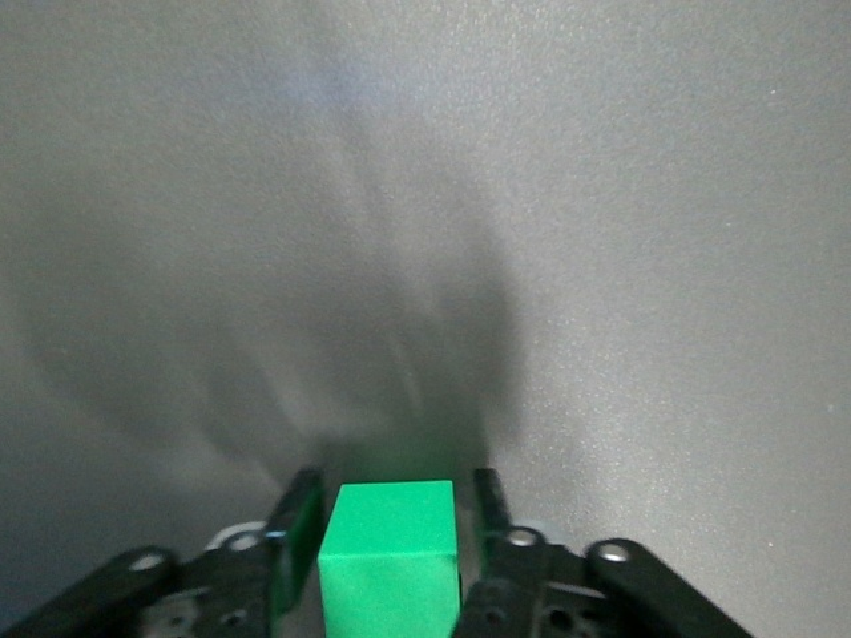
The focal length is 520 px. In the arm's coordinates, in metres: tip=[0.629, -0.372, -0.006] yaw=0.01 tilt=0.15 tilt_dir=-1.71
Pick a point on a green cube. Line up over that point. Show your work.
Green cube: pixel (391, 552)
Going straight down, the gripper lands at: (397, 519)
Offset right in the image: about 0.002 m
Offset up in the image: about 0.019 m (measured in the arm's xy plane; from this camera angle, the point appears below the landing spot)
Image right, in the arm's axes = (cos(yaw), sin(yaw)) = (cos(0.01), sin(0.01)) = (1.000, 0.010)
Image up, in the arm's axes = (-sin(yaw), cos(yaw)) = (-0.010, 1.000)
Move = offset right * image right + offset up * image up = 0.002 * (1.000, 0.010) + 0.019 * (-0.010, 1.000) = (0.002, 0.019) m
New position = tip + move = (0.629, -0.372) + (0.002, 0.019) = (0.631, -0.353) m
Length of the move = sqrt(0.002^2 + 0.019^2) = 0.019 m
Lined up already (within 0.02 m)? 0.019 < 0.02, so yes
